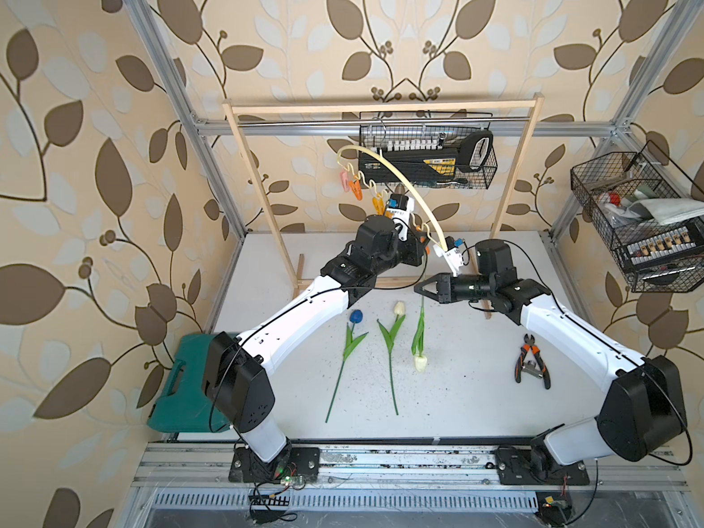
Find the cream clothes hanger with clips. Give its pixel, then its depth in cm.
(423, 225), 71.0 cm
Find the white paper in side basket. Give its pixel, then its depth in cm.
(663, 210), 65.1 cm
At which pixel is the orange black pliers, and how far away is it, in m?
(529, 341), 0.949 m
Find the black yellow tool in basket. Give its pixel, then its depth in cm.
(448, 168), 84.7 cm
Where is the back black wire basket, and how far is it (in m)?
(409, 150), 0.845 m
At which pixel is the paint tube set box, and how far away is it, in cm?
(687, 239), 66.0 cm
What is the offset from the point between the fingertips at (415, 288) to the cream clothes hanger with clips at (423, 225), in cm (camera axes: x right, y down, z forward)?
0.9, -14.0, -7.2
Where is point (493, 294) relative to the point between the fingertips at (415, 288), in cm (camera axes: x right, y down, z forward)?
13.5, 0.2, -14.6
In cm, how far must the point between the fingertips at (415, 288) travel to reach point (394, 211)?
20.6
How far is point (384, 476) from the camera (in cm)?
74.3
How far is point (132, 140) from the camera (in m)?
0.732
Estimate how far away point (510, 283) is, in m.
0.655
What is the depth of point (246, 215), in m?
1.207
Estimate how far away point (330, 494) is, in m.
0.722
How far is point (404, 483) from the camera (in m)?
0.740
